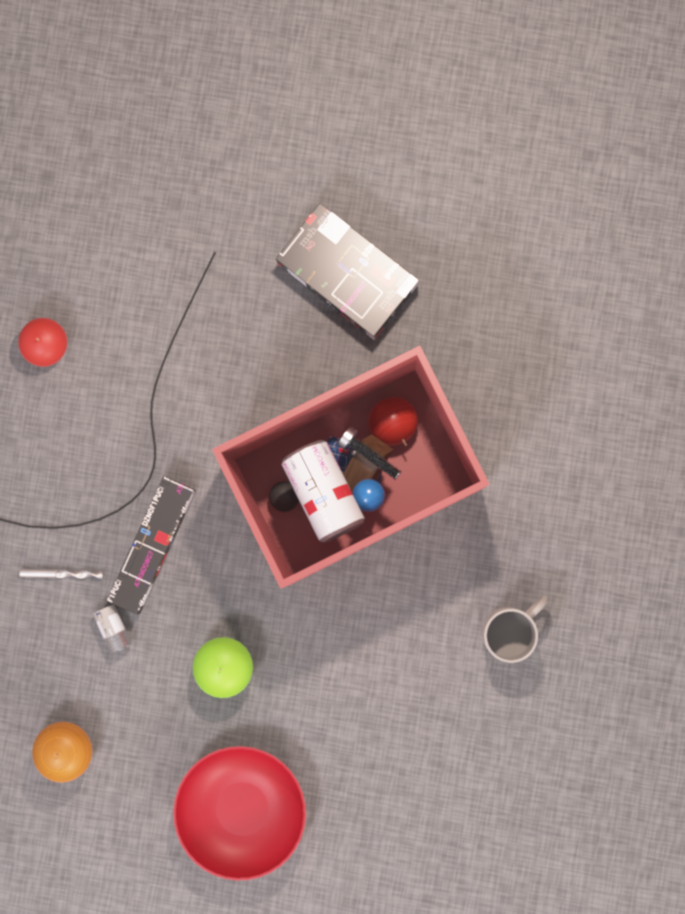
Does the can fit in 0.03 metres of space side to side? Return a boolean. False
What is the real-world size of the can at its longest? The object referred to as the can is roughly 0.12 metres long.
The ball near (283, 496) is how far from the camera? The depth at the ball near (283, 496) is 2.63 metres.
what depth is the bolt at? Seen from the camera, the bolt lies at a depth of 2.51 metres.
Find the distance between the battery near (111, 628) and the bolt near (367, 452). The direct distance between the battery near (111, 628) and the bolt near (367, 452) works out to 0.45 metres.
